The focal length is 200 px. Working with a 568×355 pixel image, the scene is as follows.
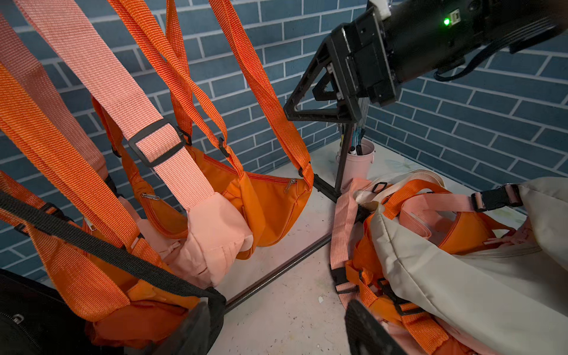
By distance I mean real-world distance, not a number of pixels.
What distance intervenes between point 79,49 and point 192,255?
196mm

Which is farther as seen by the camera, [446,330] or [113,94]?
[446,330]

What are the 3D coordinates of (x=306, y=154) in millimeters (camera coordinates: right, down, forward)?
(40, -47, 283)

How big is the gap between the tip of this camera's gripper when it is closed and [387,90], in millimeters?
174

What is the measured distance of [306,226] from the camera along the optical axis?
512 mm

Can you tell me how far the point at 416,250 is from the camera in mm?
305

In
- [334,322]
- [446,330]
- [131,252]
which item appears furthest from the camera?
[334,322]

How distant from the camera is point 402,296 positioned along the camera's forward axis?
29.3 cm

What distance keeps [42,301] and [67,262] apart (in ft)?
0.398

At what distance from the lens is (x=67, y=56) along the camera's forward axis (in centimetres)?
15.2

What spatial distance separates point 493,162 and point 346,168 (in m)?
0.411

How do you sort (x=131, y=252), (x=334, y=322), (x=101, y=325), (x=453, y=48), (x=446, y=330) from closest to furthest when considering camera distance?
(x=453, y=48), (x=131, y=252), (x=101, y=325), (x=446, y=330), (x=334, y=322)

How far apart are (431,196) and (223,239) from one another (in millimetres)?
477

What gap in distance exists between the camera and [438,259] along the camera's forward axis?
28.9 centimetres

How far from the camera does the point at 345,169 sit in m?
0.544

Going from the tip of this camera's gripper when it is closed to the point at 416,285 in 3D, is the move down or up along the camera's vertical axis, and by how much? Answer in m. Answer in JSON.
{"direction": "down", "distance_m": 0.075}

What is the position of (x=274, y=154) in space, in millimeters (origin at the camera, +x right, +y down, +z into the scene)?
(-11, -118, 709)

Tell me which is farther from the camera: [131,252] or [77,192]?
[131,252]

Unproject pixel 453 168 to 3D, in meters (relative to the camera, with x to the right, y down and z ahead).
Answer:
(0.562, -0.066, 0.635)

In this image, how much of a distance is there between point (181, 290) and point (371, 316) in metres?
0.213

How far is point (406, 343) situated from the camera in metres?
0.318

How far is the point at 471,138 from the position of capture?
22.31 inches

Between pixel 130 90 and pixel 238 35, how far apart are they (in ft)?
0.378

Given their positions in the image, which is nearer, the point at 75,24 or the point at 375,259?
the point at 75,24

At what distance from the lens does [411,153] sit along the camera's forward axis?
0.724 m

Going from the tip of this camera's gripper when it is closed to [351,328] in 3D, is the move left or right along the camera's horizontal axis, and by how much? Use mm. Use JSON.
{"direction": "right", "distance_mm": 31}

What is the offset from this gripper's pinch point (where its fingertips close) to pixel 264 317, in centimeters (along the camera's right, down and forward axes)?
(-2.5, 17.4, 27.9)
